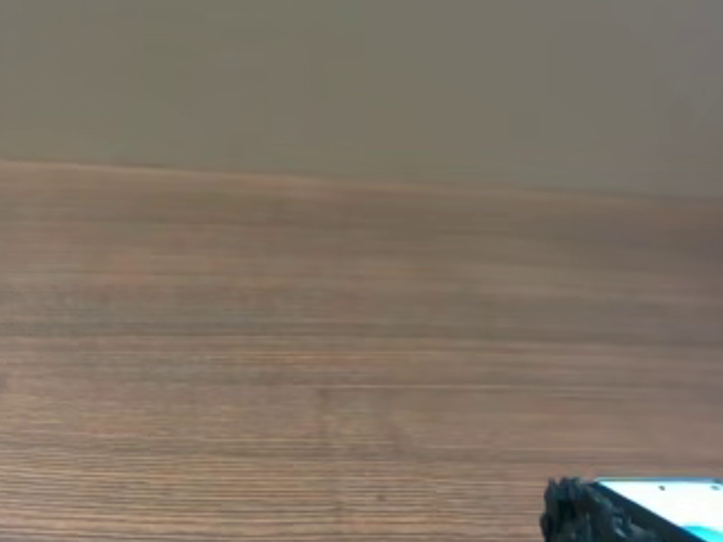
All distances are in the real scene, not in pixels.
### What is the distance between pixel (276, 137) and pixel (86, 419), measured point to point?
337 mm

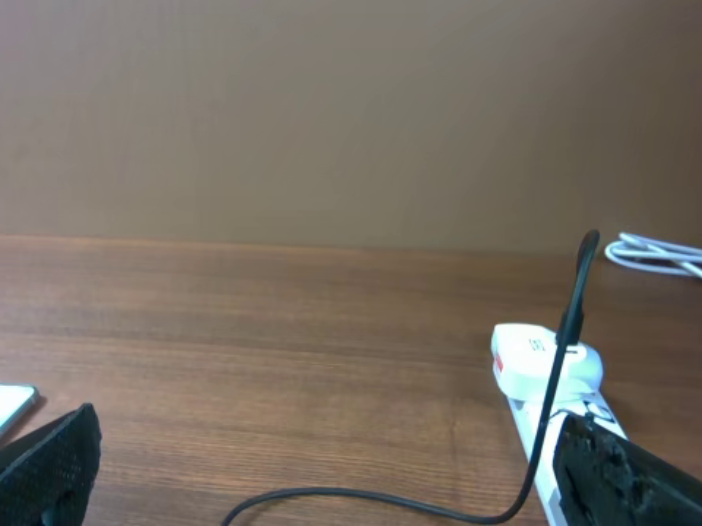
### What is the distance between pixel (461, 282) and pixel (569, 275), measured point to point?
136 mm

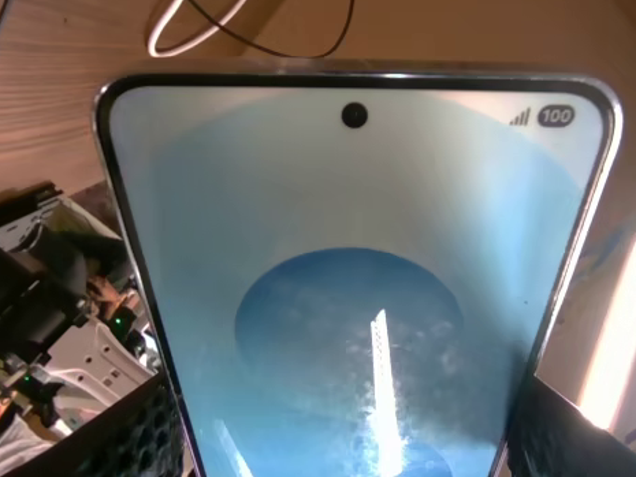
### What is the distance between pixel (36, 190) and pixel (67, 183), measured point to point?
75 mm

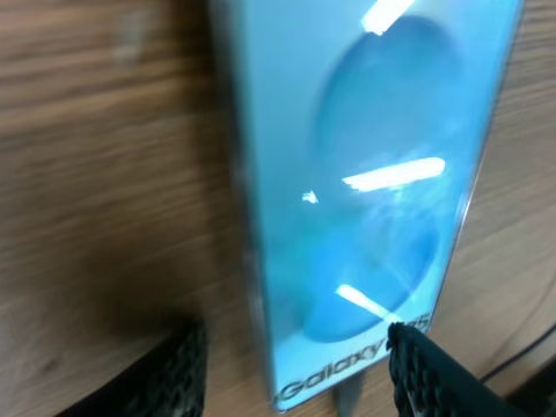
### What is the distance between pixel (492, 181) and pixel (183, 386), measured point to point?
119 mm

